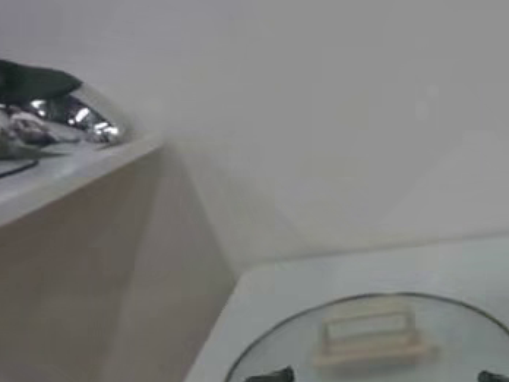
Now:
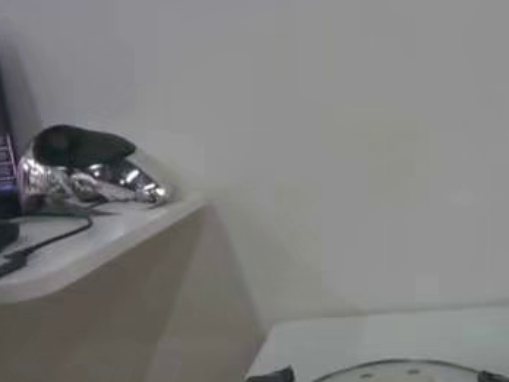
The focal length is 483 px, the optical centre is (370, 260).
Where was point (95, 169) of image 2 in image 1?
[38, 106]
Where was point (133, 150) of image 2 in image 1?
[79, 85]
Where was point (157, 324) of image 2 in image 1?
[121, 275]
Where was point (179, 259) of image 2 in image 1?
[139, 206]
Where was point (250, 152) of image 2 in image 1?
[208, 87]
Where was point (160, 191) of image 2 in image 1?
[112, 130]
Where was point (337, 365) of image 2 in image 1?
[310, 303]
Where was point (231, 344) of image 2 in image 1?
[201, 293]
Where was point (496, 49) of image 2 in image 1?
out of view
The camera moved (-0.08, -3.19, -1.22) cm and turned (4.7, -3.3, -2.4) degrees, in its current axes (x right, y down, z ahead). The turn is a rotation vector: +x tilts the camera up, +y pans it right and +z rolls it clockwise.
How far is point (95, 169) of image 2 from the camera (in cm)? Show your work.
In image 1: (38, 106)
Lens distortion: too large to triangulate
Estimated depth ≈ 60.7 cm
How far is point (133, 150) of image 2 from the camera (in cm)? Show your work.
In image 1: (79, 85)
Lens distortion: small
Without the rotation = (79, 85) rotated by (-4.7, 3.3, 2.4) degrees = (129, 123)
Disparity in y = 123 - 150 = -27 px
Pixels from centre = 123 - 260 = -137 px
Depth = (focal length · move down - pixels from centre · move ahead) / disparity = (483 · (-3.19) - (-137) · (-1.22)) / (-27) = (-1540.77 - 167.14) / (-27) = -1707.91 / (-27) = 63.3 cm
